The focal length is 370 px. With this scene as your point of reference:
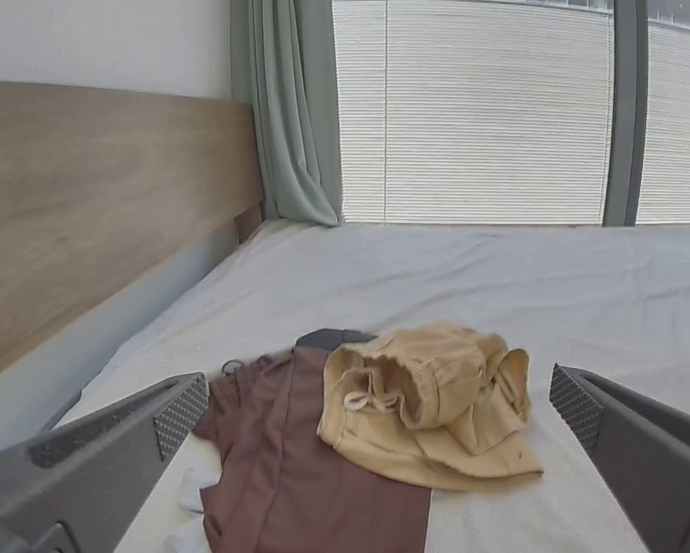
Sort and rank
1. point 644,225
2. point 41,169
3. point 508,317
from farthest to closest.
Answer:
point 644,225 > point 508,317 > point 41,169

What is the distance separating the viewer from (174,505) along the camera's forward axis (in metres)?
0.379

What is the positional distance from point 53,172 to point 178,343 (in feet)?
1.232

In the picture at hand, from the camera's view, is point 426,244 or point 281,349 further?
point 426,244

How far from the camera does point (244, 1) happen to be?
1124mm

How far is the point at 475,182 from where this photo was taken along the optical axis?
59.01 inches

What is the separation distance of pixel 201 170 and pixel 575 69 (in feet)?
5.192

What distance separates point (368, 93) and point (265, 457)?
1366mm

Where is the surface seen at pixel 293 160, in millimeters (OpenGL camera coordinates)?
(-200, 429, -1343)

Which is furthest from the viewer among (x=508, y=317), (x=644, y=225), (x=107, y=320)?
(x=644, y=225)

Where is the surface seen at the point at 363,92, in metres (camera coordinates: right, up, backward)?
(0.068, 0.745, -1.382)

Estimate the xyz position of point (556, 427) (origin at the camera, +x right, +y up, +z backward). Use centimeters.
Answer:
(30.1, -23.5, -49.1)

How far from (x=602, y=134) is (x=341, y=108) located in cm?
121.6

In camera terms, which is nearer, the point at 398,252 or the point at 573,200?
the point at 398,252

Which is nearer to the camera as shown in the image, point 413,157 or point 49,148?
point 49,148

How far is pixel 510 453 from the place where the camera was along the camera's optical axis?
44.3 centimetres

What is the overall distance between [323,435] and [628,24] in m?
1.878

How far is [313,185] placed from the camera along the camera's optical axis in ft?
4.568

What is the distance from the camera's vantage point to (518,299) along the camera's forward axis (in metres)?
0.858

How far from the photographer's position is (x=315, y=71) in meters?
1.231

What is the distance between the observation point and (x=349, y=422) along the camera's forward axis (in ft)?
1.516

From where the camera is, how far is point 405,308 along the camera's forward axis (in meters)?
0.839

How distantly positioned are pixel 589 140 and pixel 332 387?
5.271ft
